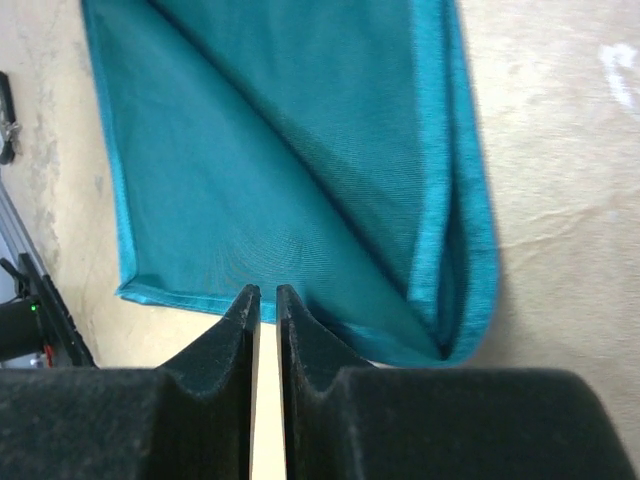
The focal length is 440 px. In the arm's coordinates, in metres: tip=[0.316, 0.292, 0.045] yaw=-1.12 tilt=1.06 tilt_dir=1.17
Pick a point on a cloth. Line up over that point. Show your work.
Cloth: pixel (286, 107)
Where the gripper would land: (320, 279)
Gap right in the image: about -0.021 m
Gap up in the image: about 0.066 m
Image right, in the arm's axes = (cos(yaw), sin(yaw)) = (cos(-1.12), sin(-1.12)) = (0.436, -0.900)
Image up, in the arm's axes = (-sin(yaw), cos(yaw)) = (0.900, 0.436)
Move = gap right * image right + gap up * image up = -0.021 * (0.436, -0.900) + 0.066 * (0.900, 0.436) = (0.050, 0.048) m
Target = tip + move = (0.316, 0.292) + (0.050, 0.048) = (0.366, 0.340) m
Length of the move = sqrt(0.050^2 + 0.048^2) = 0.069 m
Lined up before moving (within 0.02 m)? 0.069 >= 0.02, so no
